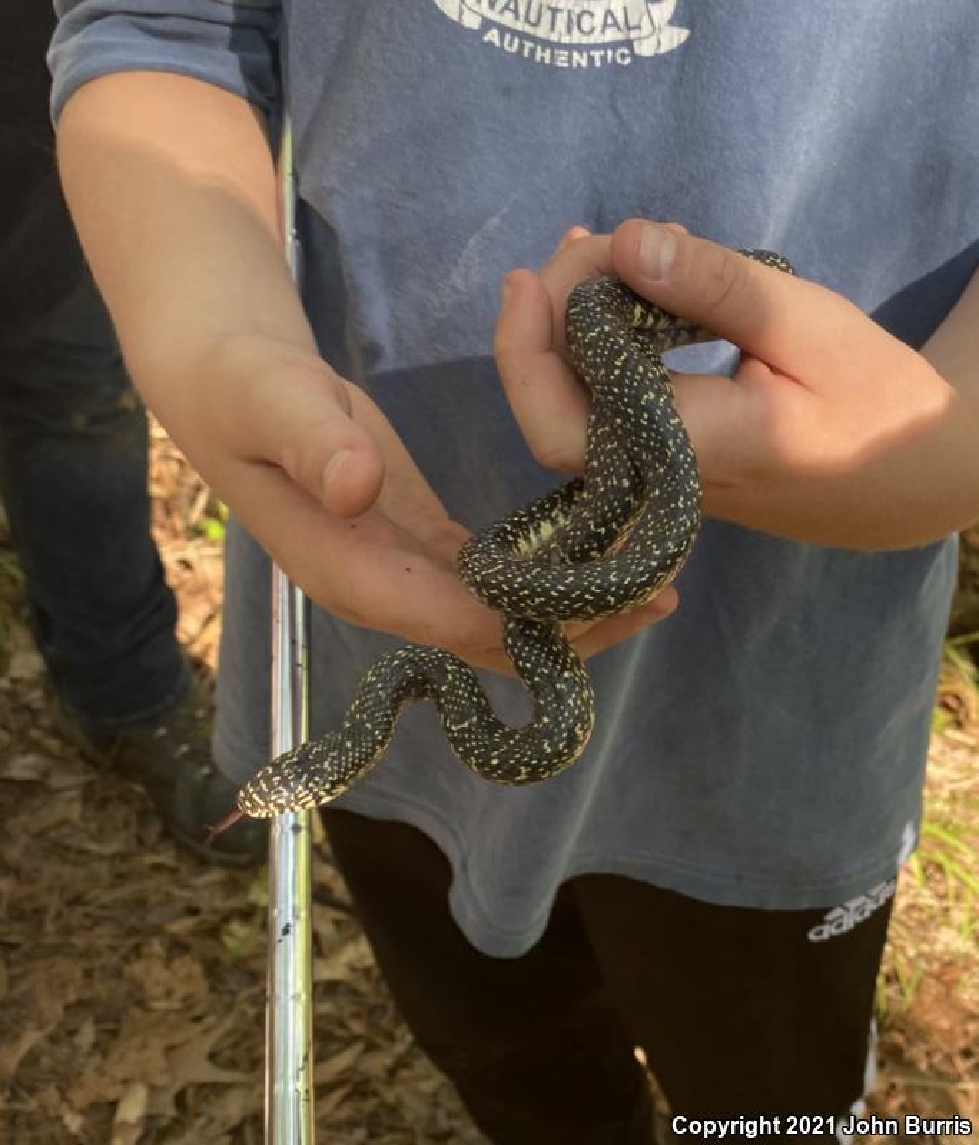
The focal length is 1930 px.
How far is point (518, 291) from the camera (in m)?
0.596
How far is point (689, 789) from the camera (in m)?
0.785
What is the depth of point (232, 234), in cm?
67.2
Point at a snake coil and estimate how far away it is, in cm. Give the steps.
Location: (543, 573)
Endpoints: (259, 817), (762, 251)
Apparent size = sqrt((762 - 259)^2 + (817 - 251)^2) = 757 px
Physical size: about 24.2 cm
Distance from the camera = focal length * physical size / apparent size = 1930 * 24.2 / 757 = 61.7 cm
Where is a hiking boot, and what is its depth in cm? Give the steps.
Location: (176, 776)
Endpoints: (56, 699), (262, 856)
Apparent size = sqrt((262 - 56)^2 + (856 - 699)^2) = 259 px
Physical size: about 17.7 cm
Distance from the camera = focal length * physical size / apparent size = 1930 * 17.7 / 259 = 131.9 cm
